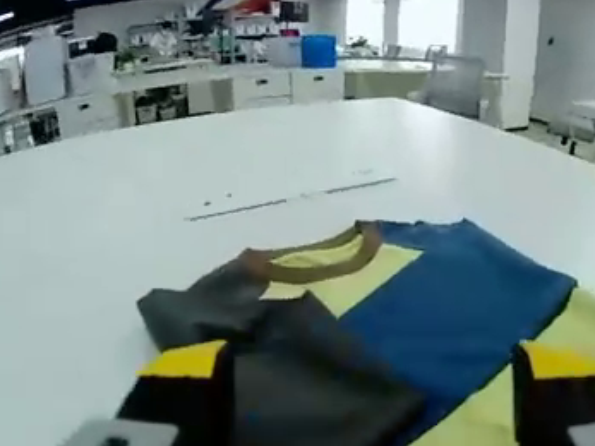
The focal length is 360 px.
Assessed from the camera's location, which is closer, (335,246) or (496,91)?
(335,246)

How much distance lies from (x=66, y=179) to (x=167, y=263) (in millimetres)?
404

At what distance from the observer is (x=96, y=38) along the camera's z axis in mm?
4804

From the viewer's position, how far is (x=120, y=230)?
40.5 cm

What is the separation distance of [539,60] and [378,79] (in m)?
2.932

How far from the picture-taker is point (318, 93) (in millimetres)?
2370

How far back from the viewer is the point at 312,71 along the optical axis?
7.539ft

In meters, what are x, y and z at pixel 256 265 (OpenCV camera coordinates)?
(-0.037, 0.037, 0.319)

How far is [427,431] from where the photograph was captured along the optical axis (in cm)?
17.2

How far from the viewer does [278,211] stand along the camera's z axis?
1.408ft

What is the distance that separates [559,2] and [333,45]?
137.41 inches

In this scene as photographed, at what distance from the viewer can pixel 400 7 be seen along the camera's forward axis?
516.5cm

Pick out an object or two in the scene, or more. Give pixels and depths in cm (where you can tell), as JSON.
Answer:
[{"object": "garment", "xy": [407, 359], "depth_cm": 22.3}, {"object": "table", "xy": [12, 258]}]

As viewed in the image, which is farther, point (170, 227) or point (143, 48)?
point (143, 48)

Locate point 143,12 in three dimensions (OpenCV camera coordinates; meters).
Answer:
(-2.985, -3.624, 5.307)

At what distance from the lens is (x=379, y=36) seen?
5.544 metres

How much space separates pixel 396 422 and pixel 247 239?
24.6cm

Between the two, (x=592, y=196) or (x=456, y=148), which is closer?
(x=592, y=196)
